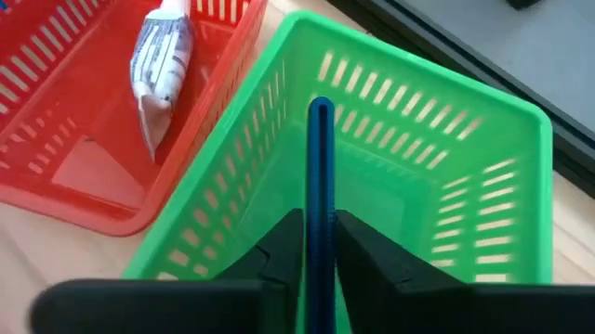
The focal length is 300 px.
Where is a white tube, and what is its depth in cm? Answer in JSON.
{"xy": [160, 69], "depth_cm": 13.9}
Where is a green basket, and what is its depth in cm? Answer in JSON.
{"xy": [446, 176], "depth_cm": 14.7}
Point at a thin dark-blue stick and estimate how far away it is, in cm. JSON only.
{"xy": [320, 159], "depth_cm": 10.9}
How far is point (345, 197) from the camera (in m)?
0.152
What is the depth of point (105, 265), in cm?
12.5
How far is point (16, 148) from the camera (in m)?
0.136
